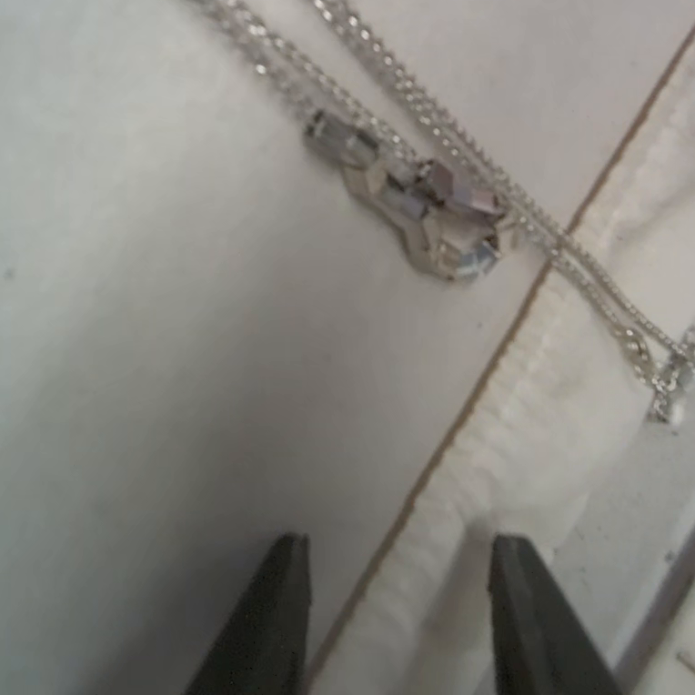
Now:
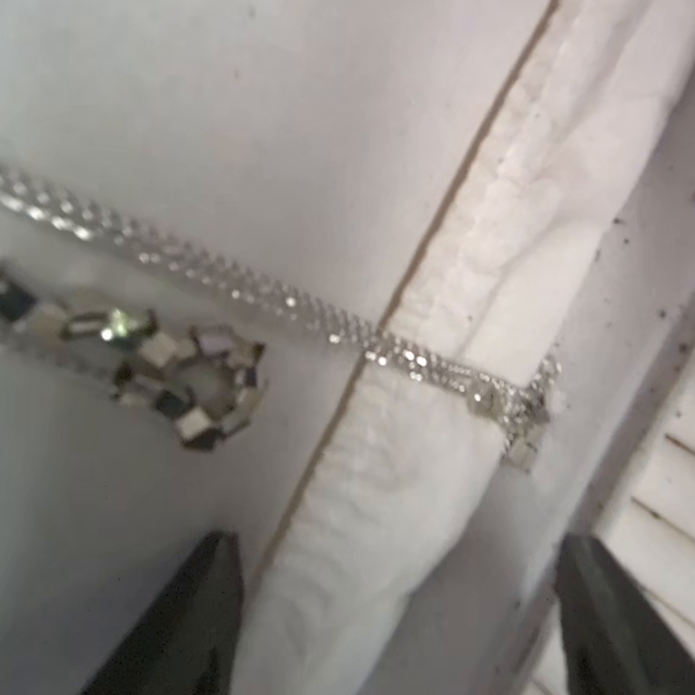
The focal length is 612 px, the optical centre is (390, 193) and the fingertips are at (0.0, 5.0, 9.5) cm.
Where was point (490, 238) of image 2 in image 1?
[657, 177]
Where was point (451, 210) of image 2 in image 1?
[631, 145]
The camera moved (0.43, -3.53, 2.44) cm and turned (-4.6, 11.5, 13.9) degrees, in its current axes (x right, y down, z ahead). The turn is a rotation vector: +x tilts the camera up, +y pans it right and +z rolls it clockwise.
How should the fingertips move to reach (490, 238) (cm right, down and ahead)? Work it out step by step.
Same point in image 1: (657, 177)
Lens distortion: small
Without the rotation = (657, 177) rotated by (4.6, -11.5, -13.9) degrees = (507, 84)
Disparity in y = 84 − 238 = -154 px
Pixels from centre = 84 − 193 = -109 px
Depth = (focal length × move down − pixels from centre × move ahead) ÷ disparity = (612 × (-3.53) − (-109) × 2.44) ÷ (-154) = (-2160.36 − (-265.96)) ÷ (-154) = -1894.4 ÷ (-154) = 12.3 cm
Right of the camera = (x − centre x) × depth ÷ focal length = (490 − 390) × 12.3 ÷ 612 = 2.0 cm
Down from the camera = (y − centre y) × depth ÷ focal length = (238 − 193) × 12.3 ÷ 612 = 0.9 cm
Offset = (right, down, depth) − fingertips = (2.0, 0.9, 12.3) − (0.0, 5.0, 9.5) = (2.0, -4.1, 2.8) cm
Is that point where the fingertips would close? no
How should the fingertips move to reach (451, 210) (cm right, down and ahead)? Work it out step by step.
Same point in image 1: (631, 145)
Lens distortion: small
Without the rotation = (631, 145) rotated by (4.6, -11.5, -13.9) degrees = (478, 59)
Disparity in y = 59 − 210 = -151 px
Pixels from centre = 59 − 193 = -134 px
Depth = (focal length × move down − pixels from centre × move ahead) ÷ disparity = (612 × (-3.53) − (-134) × 2.44) ÷ (-151) = (-2160.36 − (-326.96)) ÷ (-151) = -1833.4 ÷ (-151) = 12.1 cm
Right of the camera = (x − centre x) × depth ÷ focal length = (451 − 390) × 12.1 ÷ 612 = 1.2 cm
Down from the camera = (y − centre y) × depth ÷ focal length = (210 − 193) × 12.1 ÷ 612 = 0.3 cm
Offset = (right, down, depth) − fingertips = (1.2, 0.3, 12.1) − (0.0, 5.0, 9.5) = (1.2, -4.7, 2.6) cm
Is that point where the fingertips would close? no
